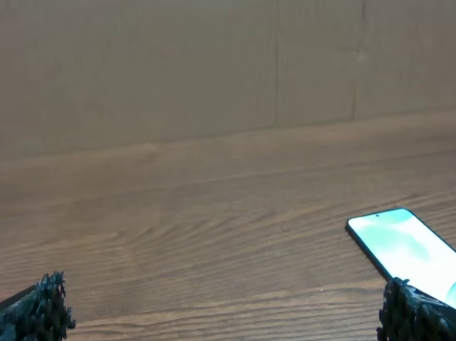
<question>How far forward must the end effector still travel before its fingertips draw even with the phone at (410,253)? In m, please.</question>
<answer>0.185</answer>
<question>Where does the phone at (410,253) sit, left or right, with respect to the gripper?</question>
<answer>right</answer>
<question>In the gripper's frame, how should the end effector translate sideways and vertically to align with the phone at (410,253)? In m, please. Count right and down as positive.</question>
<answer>0.172, 0.131</answer>
